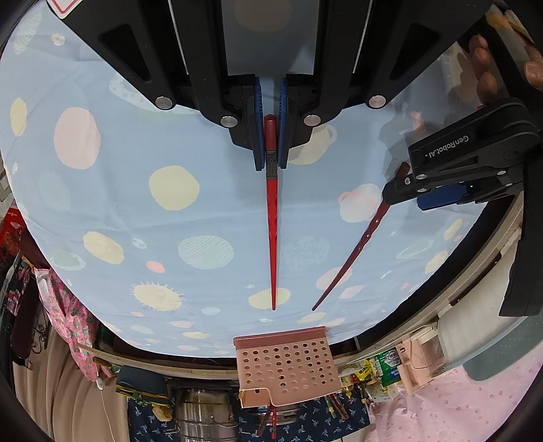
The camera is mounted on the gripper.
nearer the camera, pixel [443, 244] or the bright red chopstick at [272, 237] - the bright red chopstick at [272, 237]
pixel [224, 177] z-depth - 13.3 centimeters
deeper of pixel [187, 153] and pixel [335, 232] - pixel [335, 232]
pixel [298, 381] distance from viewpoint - 28.1 centimeters
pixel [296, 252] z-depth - 19.5 centimeters
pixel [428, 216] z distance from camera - 20.3 centimeters
